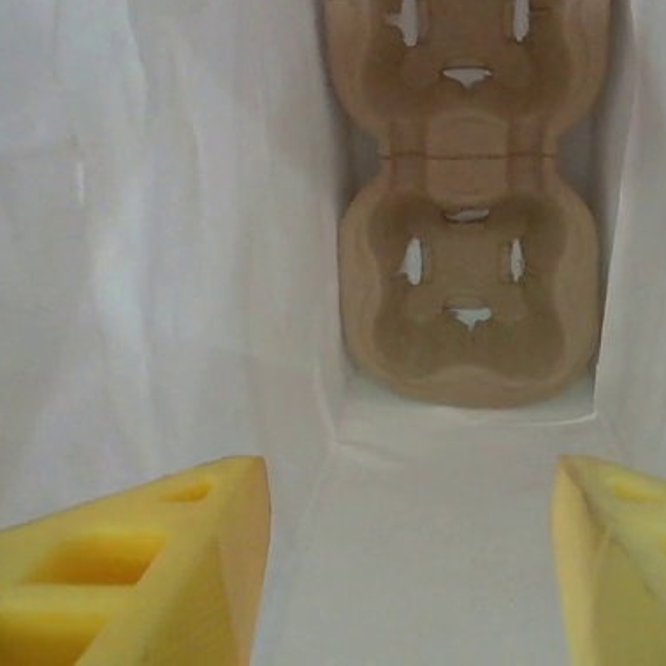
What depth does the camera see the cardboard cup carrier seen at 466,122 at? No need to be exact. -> 273 mm
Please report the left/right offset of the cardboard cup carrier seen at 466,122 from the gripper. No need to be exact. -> 23 mm to the right
